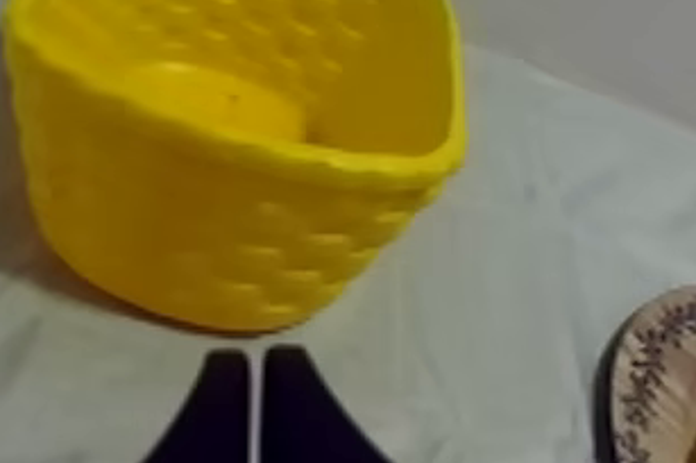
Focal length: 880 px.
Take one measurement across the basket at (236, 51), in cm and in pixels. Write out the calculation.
Actual size ≈ 17.6 cm
Edge pixels: (8, 5), (417, 210)
Size in the image = sqrt((417 - 8)^2 + (210 - 5)^2) = 457 px
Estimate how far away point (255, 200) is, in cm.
31.5
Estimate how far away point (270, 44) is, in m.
0.52
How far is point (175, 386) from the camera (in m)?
0.35
